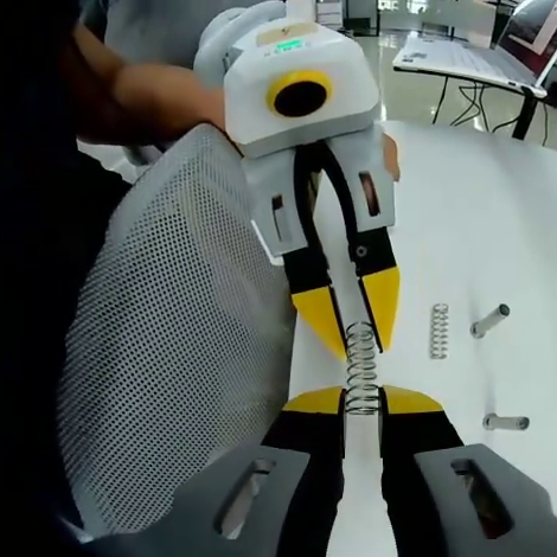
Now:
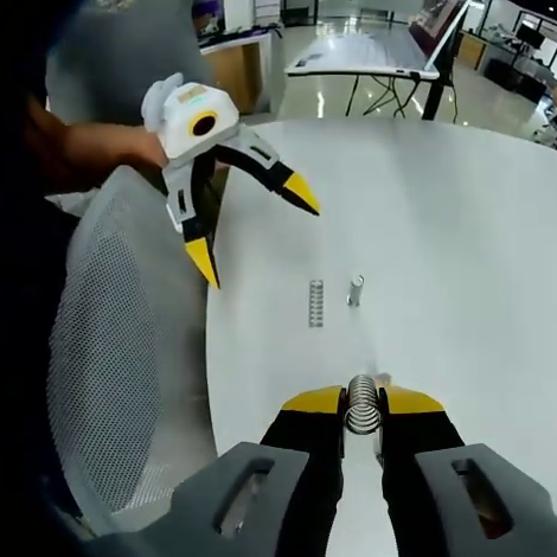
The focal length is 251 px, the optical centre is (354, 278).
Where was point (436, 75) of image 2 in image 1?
[544, 93]
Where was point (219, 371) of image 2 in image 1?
hidden
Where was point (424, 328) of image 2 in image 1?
[541, 366]
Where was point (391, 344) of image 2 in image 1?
[512, 382]
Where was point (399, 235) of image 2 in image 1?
[519, 261]
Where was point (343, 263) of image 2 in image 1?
[467, 286]
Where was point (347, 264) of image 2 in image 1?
[472, 288]
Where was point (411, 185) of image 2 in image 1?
[523, 208]
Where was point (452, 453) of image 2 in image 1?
on the gripper
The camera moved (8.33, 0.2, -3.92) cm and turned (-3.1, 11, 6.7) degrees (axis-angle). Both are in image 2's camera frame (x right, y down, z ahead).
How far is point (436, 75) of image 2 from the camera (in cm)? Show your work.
Same point in image 1: (544, 93)
Lens distortion: too large to triangulate
Estimated depth ≈ 30.8 cm
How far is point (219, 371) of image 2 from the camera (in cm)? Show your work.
Same point in image 1: hidden, so can't triangulate
Estimated depth ≈ 23.6 cm
